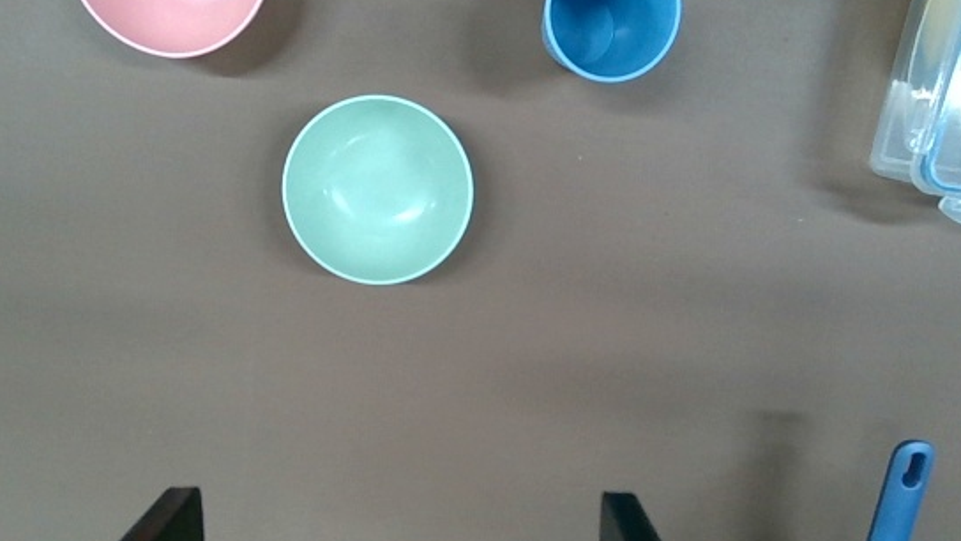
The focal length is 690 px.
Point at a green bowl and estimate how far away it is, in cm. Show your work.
Pixel: (375, 168)
Edge pixels: (283, 190), (472, 190)
Span in the image = 472 - 283 = 189 px
Real span ≈ 13.5 cm
Distance = focal length * real span / span in the image = 690 * 13.5 / 189 = 49.3 cm
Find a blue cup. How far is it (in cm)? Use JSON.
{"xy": [612, 9], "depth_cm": 50.7}
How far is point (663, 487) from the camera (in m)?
0.605
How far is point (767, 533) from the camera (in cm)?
61.9
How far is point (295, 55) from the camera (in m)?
0.514
